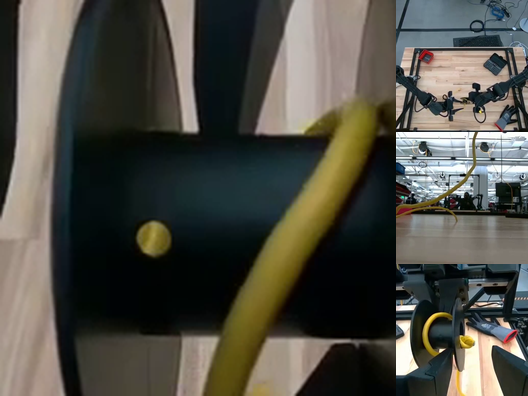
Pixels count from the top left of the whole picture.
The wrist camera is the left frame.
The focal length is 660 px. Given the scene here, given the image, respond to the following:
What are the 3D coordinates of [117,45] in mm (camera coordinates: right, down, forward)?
(-11, -22, 102)

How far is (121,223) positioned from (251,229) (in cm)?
1.9

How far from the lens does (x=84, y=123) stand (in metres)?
0.090

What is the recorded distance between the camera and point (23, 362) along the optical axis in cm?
33.2

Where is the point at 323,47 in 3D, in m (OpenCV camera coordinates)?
(0.078, -0.091, 0.408)

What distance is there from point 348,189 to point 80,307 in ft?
0.123

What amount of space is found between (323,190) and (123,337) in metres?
0.037

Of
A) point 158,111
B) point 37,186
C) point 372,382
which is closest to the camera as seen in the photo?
point 372,382

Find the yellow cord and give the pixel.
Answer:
(284, 262)

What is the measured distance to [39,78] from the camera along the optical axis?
0.427 meters

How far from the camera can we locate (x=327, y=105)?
0.385 m

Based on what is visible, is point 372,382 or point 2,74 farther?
point 2,74

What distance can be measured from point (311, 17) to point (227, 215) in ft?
1.164

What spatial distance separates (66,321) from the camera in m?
0.084

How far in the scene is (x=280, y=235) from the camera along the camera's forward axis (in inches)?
3.35

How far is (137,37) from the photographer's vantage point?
110 millimetres

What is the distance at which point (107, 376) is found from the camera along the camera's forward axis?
0.093 m

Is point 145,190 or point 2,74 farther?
point 2,74
